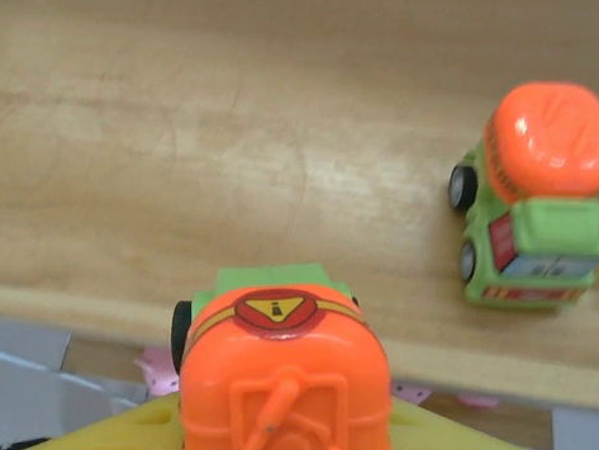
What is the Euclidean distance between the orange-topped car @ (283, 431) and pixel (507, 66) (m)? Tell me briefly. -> 0.154 metres
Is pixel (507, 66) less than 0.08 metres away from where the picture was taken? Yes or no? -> no
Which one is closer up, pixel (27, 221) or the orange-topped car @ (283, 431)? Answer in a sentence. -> The orange-topped car @ (283, 431) is closest.
